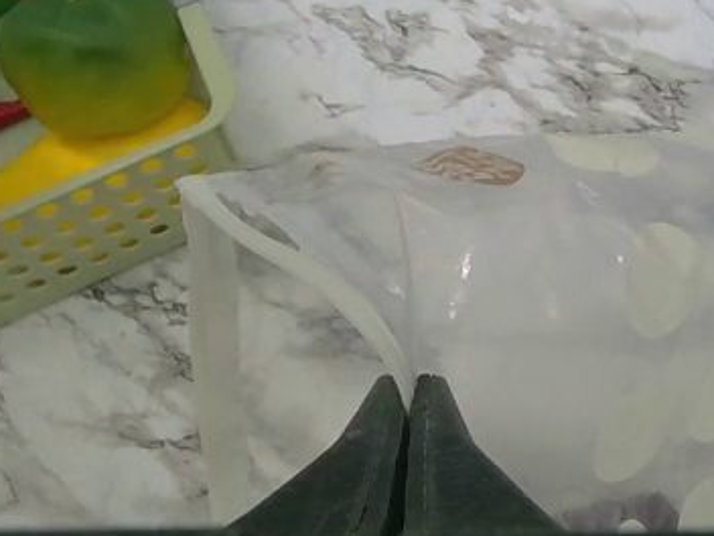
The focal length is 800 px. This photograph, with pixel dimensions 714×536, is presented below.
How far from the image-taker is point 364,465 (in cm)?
10.0

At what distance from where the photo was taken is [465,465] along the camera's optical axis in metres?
0.099

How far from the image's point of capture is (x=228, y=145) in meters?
0.346

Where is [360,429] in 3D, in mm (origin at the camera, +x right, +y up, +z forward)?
(1, -23, 115)

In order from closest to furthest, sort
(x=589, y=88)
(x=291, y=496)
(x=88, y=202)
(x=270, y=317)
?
1. (x=291, y=496)
2. (x=88, y=202)
3. (x=270, y=317)
4. (x=589, y=88)

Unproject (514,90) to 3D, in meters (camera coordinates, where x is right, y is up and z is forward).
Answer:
(0.081, 0.091, 0.404)

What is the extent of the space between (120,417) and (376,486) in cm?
29.5

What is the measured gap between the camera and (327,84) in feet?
1.389

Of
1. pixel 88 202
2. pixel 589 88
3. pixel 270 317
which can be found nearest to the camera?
pixel 88 202

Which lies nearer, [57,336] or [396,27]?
[57,336]

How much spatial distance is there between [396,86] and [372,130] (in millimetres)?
29

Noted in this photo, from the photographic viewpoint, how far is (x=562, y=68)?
0.405 meters

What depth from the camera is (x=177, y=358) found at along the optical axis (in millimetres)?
373

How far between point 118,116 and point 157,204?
0.141 ft

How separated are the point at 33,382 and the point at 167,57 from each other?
0.162 meters

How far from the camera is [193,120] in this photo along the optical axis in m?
0.346

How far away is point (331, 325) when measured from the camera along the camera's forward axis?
367mm

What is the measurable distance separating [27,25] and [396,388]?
0.252m

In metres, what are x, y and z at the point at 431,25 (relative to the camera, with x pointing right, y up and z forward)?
(0.040, 0.130, 0.429)

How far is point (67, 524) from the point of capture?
1.145 ft

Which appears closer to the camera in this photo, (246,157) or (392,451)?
(392,451)

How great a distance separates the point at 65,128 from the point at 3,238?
50 millimetres

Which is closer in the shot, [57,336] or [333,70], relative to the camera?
[57,336]
